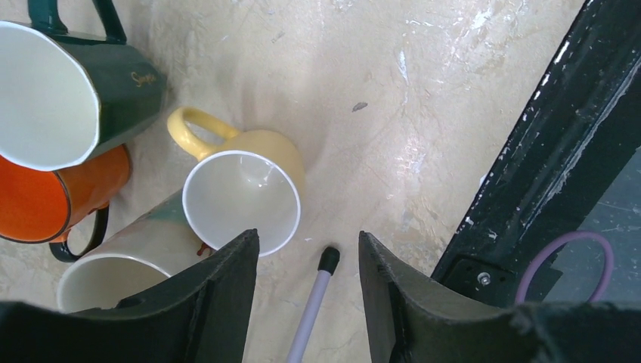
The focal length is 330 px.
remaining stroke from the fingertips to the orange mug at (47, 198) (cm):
11
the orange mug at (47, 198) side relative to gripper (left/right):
left
